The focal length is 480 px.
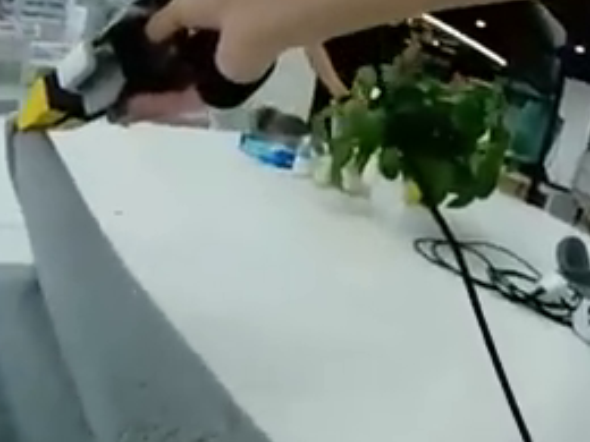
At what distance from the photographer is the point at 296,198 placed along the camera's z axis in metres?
0.862

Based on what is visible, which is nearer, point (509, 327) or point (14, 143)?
point (14, 143)

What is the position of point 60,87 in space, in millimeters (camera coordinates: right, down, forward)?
(-154, -93, 287)

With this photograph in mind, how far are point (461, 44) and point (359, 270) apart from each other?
5.404 m

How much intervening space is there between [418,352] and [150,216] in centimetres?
36.6

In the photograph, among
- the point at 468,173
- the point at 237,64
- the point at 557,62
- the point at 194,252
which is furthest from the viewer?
the point at 557,62

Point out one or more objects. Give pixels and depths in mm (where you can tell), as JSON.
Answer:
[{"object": "grey towel", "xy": [89, 323]}, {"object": "potted green plant", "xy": [409, 130], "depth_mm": 805}, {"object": "black cable", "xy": [498, 363]}]

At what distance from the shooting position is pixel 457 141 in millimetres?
776

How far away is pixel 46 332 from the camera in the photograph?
31.8 cm

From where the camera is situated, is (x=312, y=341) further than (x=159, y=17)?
Yes

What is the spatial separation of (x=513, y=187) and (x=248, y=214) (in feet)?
6.291

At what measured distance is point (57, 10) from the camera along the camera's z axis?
5.191 m

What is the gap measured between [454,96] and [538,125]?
139.3cm

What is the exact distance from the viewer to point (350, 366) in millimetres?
400

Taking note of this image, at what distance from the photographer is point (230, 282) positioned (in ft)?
1.587

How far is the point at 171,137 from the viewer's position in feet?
3.590

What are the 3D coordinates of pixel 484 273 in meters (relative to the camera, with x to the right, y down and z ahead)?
(0.318, 0.081, 0.756)

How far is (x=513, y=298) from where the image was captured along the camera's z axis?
2.237 ft
